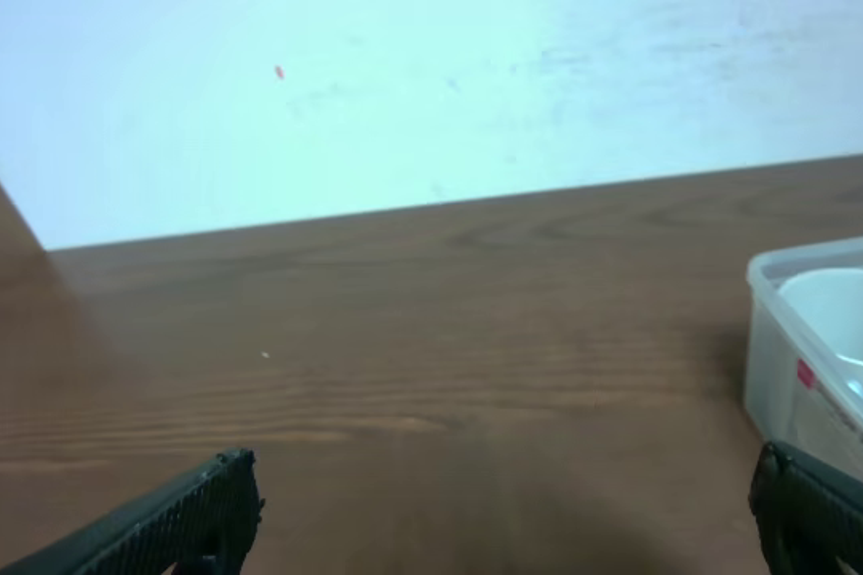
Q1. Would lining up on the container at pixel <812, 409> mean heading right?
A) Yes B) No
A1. A

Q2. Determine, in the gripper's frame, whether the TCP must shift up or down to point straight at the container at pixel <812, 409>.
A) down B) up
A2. A

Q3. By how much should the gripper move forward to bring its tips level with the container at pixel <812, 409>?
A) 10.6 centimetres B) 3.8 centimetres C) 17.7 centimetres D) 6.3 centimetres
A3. A

